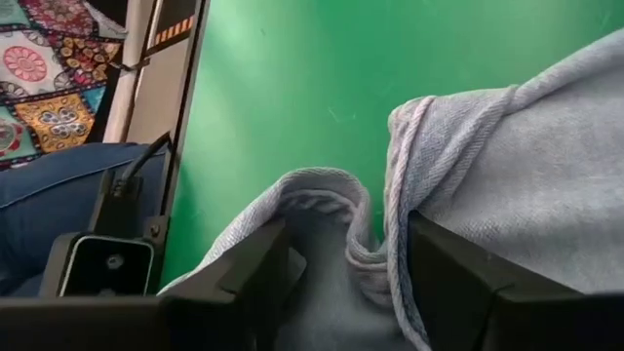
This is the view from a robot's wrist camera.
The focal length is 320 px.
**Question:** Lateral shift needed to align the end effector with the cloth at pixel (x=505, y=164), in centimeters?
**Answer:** 5.2 centimeters to the right

